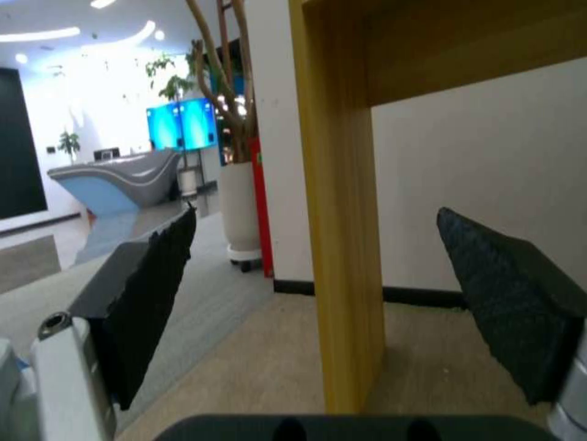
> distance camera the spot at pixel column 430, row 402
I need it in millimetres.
653 millimetres
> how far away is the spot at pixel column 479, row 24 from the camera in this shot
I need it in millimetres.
679 millimetres
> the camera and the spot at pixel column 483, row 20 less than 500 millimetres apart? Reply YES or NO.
NO
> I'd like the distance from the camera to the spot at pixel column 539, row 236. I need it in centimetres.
86 centimetres
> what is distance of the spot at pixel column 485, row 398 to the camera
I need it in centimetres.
64 centimetres
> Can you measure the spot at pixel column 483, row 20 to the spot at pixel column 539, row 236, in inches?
20 inches
